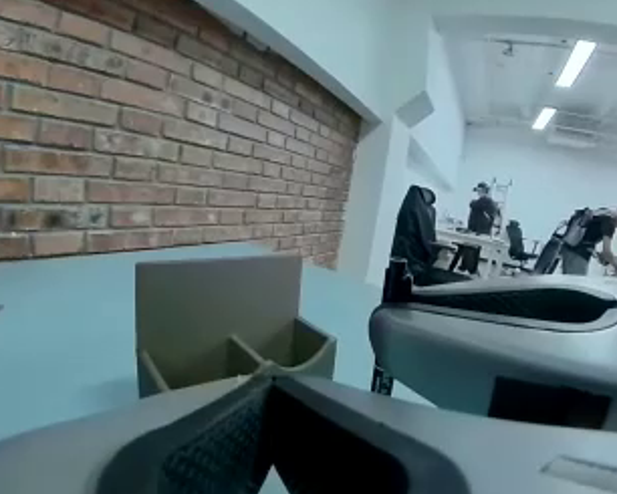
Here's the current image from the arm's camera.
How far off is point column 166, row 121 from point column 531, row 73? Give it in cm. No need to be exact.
454
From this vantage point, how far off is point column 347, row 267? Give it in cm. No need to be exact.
177
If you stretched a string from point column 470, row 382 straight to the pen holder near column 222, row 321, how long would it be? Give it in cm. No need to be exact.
19
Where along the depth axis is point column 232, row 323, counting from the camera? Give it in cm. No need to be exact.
24
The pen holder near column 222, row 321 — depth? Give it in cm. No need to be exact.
23
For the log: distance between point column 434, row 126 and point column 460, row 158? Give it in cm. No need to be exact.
233
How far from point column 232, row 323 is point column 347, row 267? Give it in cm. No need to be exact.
156
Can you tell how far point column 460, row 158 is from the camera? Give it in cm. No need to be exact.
458
